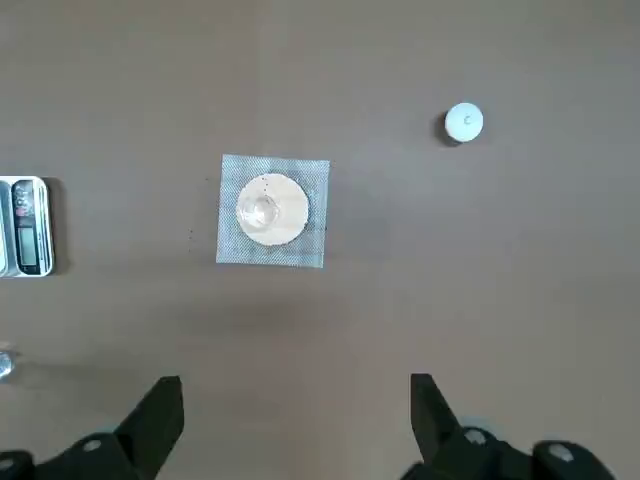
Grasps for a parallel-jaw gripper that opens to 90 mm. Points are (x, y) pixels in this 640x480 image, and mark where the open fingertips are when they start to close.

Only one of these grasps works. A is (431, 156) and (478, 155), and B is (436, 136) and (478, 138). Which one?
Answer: B

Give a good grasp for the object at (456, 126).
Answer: [[446, 103], [472, 146]]

